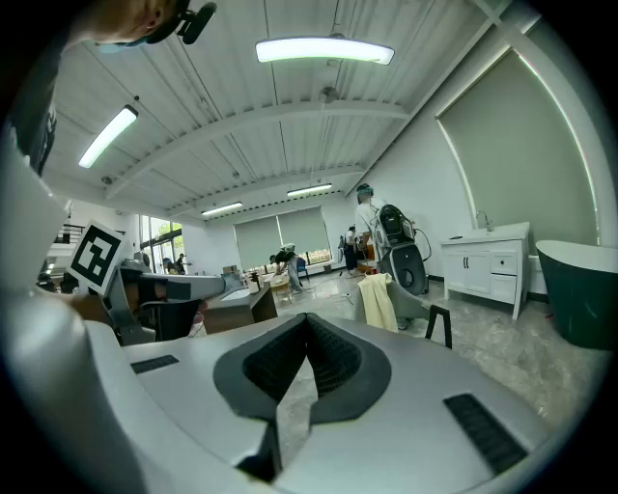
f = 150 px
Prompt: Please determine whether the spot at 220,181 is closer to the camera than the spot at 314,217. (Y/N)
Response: Y

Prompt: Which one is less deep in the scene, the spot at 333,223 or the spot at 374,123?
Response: spot at 374,123

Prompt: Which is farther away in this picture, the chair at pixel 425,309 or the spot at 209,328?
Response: spot at 209,328

